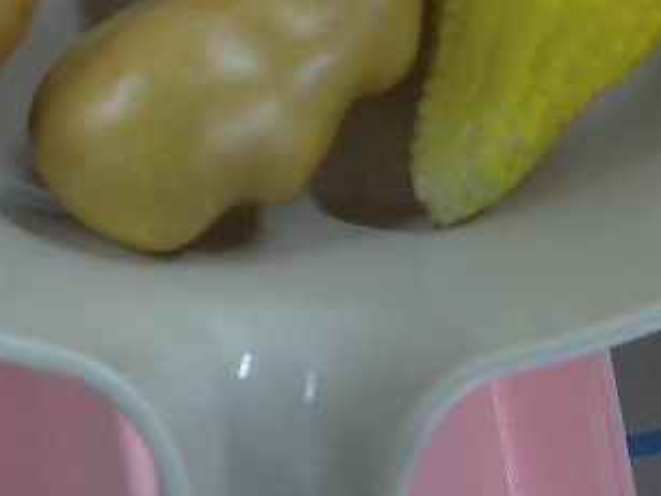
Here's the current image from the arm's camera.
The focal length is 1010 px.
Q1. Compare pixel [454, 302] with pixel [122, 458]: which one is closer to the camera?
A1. Pretty sure it's pixel [454, 302].

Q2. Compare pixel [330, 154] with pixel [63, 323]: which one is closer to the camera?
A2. Pretty sure it's pixel [63, 323].

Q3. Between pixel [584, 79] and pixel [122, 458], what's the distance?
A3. Approximately 31.7 centimetres.

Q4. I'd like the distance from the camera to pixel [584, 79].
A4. Around 16.0 centimetres.

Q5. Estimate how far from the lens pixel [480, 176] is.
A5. Its depth is about 16.5 centimetres.

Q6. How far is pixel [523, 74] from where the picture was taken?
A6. 15.8 centimetres or so.

